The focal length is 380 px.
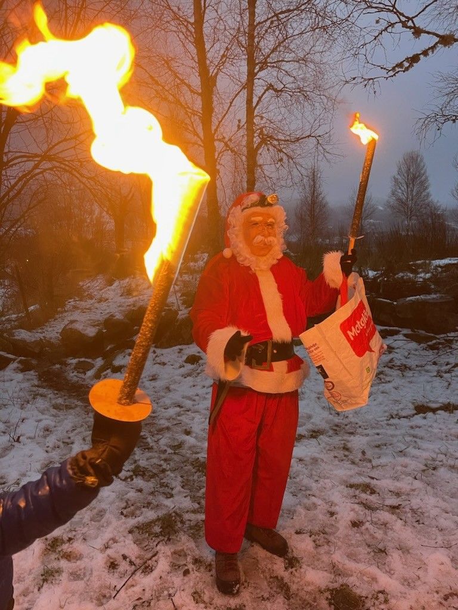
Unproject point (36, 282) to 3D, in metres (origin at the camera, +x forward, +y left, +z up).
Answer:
(16.53, 8.47, 0.98)

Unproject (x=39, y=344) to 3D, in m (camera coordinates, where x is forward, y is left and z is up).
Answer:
(8.12, 4.08, -0.84)

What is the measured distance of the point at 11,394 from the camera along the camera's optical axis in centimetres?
620

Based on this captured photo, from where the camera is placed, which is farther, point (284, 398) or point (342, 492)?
point (342, 492)

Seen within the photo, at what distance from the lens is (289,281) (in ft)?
9.15

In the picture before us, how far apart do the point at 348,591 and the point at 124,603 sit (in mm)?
1436

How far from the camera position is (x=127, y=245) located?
2931 cm

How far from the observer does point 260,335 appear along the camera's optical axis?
260cm

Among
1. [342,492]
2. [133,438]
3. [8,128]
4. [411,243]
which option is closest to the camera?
[133,438]

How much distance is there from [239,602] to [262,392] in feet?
4.35

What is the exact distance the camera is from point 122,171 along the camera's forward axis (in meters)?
1.22

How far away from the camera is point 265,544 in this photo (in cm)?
275

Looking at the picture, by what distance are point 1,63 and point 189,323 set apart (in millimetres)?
6669

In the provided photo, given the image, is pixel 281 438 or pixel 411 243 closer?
pixel 281 438

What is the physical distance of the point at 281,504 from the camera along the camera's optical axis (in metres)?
2.98

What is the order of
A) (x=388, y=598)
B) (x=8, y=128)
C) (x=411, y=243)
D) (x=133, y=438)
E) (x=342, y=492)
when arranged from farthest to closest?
1. (x=411, y=243)
2. (x=8, y=128)
3. (x=342, y=492)
4. (x=388, y=598)
5. (x=133, y=438)

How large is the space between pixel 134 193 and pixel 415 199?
120ft

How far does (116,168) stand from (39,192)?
17.5ft

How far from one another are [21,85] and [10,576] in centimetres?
198

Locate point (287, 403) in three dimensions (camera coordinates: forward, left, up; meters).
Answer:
(2.66, -0.41, -0.70)

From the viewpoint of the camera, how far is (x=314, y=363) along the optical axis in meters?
2.43

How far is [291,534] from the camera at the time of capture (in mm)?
2951

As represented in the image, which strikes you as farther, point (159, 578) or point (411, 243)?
point (411, 243)
